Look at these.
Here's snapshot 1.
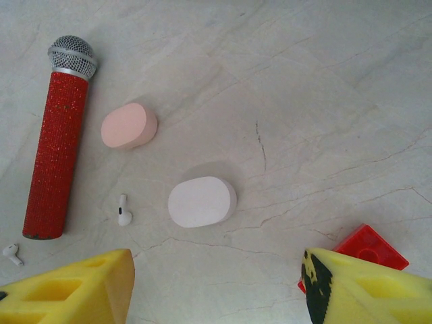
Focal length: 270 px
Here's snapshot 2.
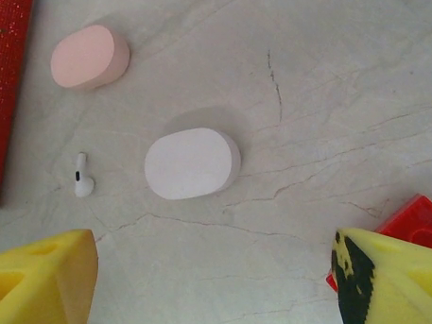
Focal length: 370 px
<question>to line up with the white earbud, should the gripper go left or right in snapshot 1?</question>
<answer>left</answer>
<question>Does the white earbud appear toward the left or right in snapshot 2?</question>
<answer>left</answer>
